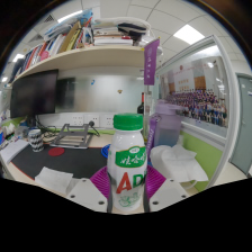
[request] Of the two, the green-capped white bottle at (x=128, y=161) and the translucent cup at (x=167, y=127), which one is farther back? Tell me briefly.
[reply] It would be the translucent cup.
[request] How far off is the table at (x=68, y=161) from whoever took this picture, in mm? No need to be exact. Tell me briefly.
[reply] 312 mm.
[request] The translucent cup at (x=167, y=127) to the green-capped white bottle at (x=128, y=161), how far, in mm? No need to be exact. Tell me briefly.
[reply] About 205 mm, straight-line.
